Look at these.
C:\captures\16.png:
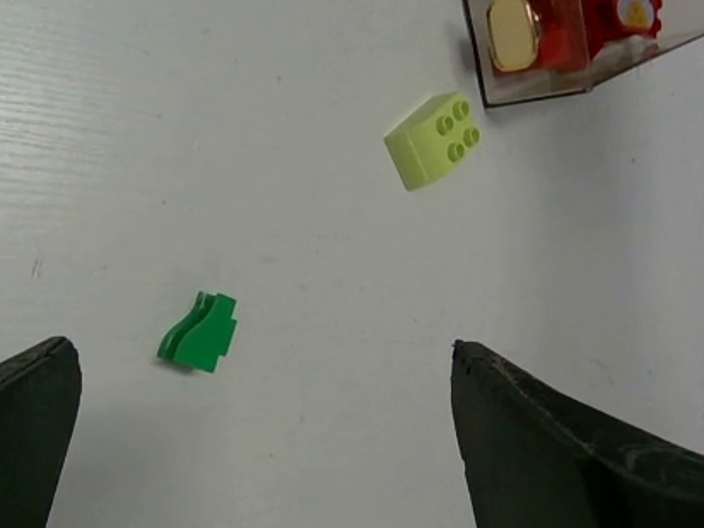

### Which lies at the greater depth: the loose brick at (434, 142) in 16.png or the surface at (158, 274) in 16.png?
the loose brick at (434, 142) in 16.png

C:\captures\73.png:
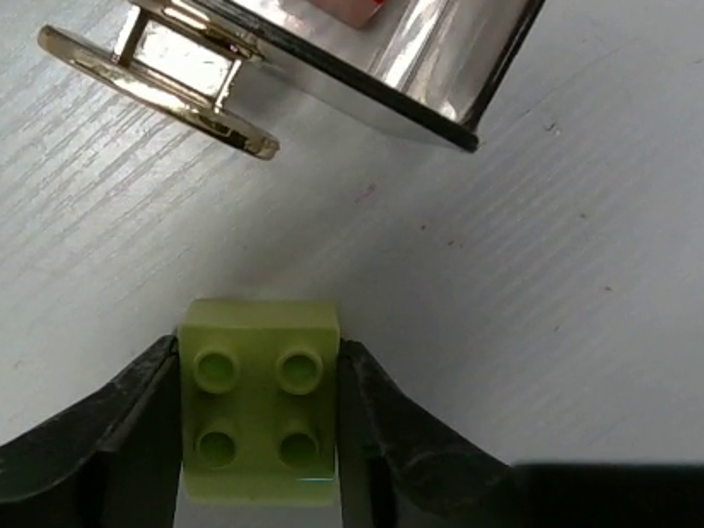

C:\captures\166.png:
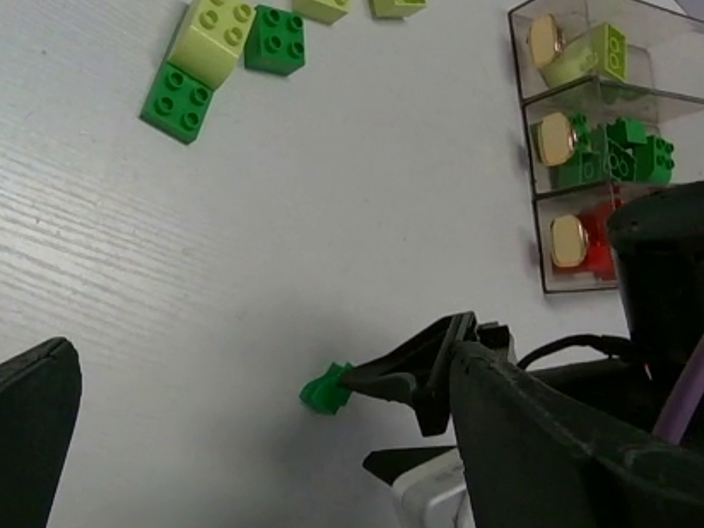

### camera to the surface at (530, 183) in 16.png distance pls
448 mm

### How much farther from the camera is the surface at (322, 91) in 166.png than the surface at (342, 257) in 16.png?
100 mm

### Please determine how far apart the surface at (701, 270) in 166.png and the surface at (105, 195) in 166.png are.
267 mm

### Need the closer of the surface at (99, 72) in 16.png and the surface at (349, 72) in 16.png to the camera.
the surface at (99, 72) in 16.png

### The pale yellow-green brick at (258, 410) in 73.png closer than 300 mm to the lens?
yes

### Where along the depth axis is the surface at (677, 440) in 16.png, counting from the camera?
612 mm

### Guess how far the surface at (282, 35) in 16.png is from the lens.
307 mm

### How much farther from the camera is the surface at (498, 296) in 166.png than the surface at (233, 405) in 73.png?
387 mm

